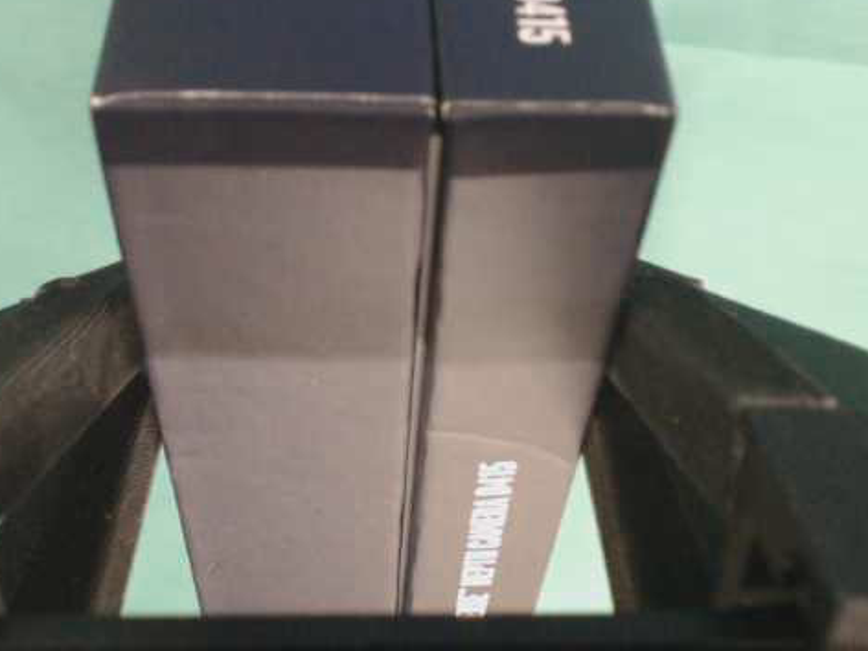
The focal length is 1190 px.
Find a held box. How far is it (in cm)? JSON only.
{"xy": [374, 190], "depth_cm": 10.4}
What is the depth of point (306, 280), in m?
0.113
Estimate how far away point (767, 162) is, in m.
0.255
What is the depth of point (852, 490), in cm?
8.2
